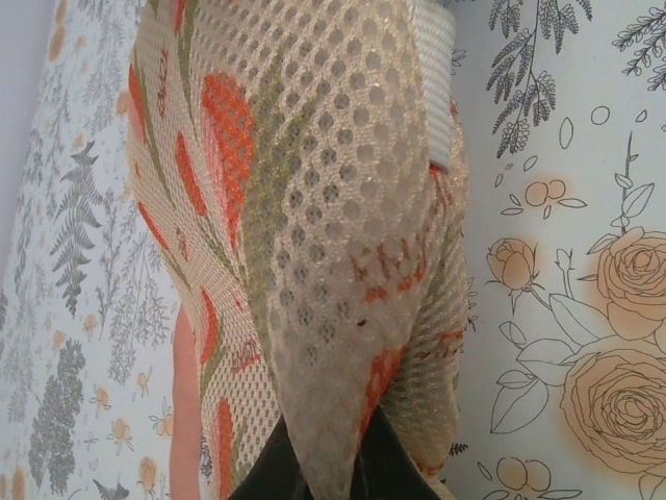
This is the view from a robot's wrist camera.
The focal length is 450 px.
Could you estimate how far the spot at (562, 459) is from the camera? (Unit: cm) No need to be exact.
Around 15 centimetres.
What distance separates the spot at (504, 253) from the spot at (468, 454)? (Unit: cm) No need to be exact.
Around 7 centimetres.
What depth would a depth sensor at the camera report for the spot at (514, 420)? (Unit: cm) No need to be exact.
Around 16 centimetres.
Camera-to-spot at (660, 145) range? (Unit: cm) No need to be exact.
Around 14 centimetres.
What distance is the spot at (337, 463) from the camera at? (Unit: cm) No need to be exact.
Around 6 centimetres.
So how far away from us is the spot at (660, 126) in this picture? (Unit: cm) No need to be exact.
Around 14 centimetres.
